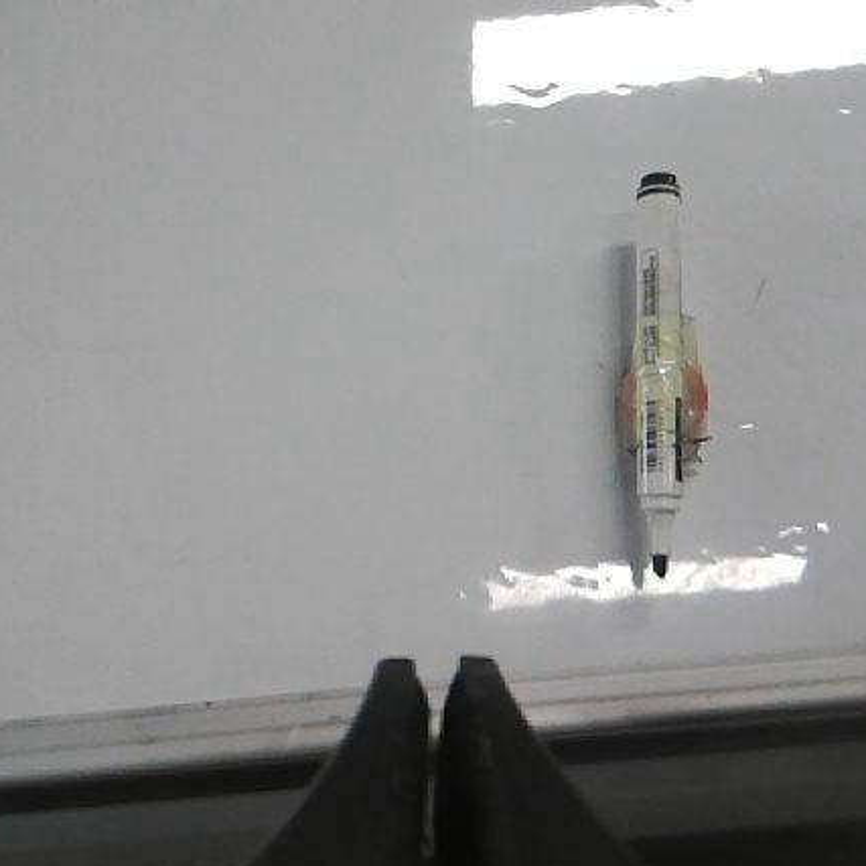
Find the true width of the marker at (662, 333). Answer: 16 millimetres
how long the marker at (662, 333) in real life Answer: 137 millimetres
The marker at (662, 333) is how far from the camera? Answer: 331 millimetres
